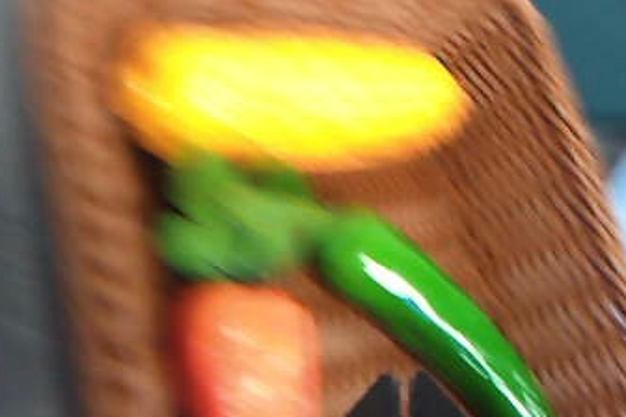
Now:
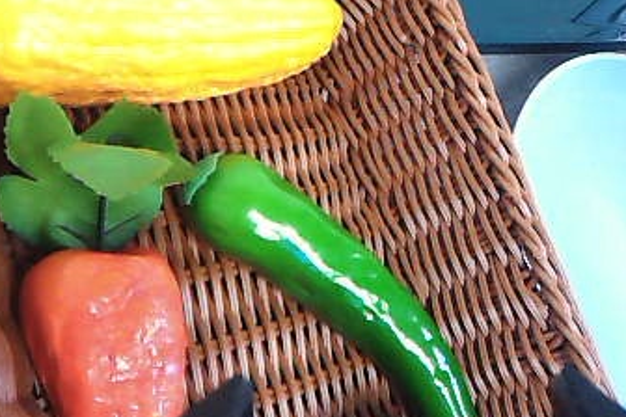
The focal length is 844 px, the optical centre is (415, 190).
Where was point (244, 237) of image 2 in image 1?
[361, 282]
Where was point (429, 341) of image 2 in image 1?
[526, 393]
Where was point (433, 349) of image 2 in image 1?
[529, 400]
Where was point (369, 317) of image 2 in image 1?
[473, 366]
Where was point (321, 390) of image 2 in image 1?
out of view
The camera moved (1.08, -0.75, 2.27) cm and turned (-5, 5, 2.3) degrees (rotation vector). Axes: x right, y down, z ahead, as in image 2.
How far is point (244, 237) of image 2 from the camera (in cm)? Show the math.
In image 1: (361, 282)
Lens distortion: small
With the camera's turn undone = (361, 282) rotated by (5, -5, -2.3) degrees = (289, 212)
Shift in x = 289 − 244 = 45 px
Pixels from centre = 289 − 415 = -126 px
Depth = (focal length × move right − pixels from centre × move ahead) / shift = (844 × 1.08 − (-126) × 2.27) / 45 = (911.52 − (-286.02)) / 45 = 1197.54 / 45 = 26.6 cm
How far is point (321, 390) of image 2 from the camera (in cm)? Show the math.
In image 1: out of view, so can't triangulate
Estimated depth ≈ 29.0 cm
